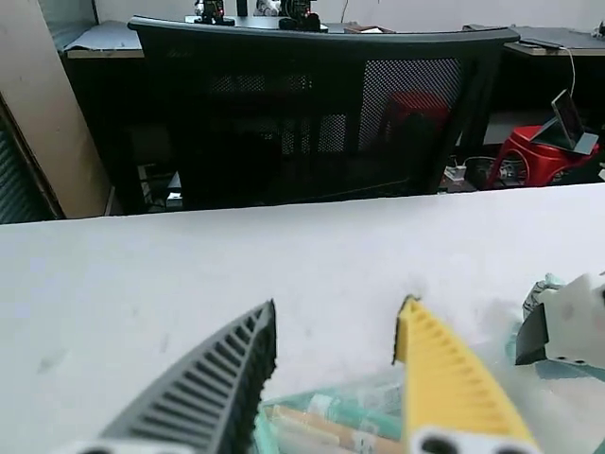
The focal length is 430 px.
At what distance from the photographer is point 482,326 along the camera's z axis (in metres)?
0.352

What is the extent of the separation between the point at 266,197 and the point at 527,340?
0.473m

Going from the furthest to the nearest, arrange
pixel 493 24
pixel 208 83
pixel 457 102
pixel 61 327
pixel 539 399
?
pixel 493 24 → pixel 457 102 → pixel 208 83 → pixel 61 327 → pixel 539 399

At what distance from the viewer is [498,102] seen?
195.2 cm

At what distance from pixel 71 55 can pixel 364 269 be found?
51.30 inches

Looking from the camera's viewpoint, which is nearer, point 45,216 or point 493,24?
point 45,216

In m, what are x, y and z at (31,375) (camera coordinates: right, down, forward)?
(-0.195, 0.105, 0.306)

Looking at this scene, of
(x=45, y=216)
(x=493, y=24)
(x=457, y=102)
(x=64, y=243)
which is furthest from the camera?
(x=493, y=24)

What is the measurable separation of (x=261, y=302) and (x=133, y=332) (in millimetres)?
104

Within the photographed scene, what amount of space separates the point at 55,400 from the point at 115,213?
3.823 feet

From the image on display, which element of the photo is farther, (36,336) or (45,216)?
(45,216)

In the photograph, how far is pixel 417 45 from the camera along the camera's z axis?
1.600 feet

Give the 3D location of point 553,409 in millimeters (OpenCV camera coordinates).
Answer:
(169, 122, 289)

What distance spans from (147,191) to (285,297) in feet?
4.862

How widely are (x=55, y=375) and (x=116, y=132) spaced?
1367mm

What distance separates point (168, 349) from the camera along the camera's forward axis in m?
0.327

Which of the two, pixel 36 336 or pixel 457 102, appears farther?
pixel 457 102

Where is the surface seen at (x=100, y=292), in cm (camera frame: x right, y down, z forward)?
(-17.9, 5.7, 37.8)

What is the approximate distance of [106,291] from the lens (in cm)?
37.9

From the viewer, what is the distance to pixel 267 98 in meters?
0.547

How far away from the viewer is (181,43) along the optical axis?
472mm

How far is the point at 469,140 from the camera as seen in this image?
2100mm

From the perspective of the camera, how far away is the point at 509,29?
513mm
